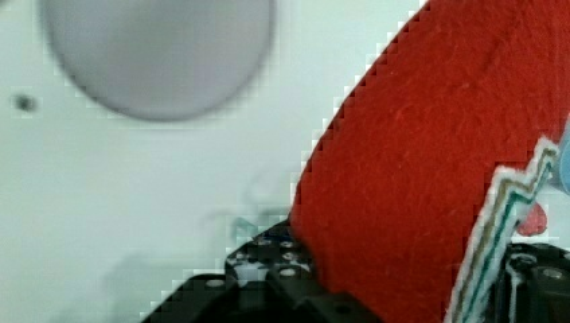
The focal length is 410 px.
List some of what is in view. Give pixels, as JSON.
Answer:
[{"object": "plate", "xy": [157, 57]}, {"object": "Ketchup", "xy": [430, 168]}, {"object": "white table", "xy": [135, 195]}]

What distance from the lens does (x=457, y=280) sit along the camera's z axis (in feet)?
0.387
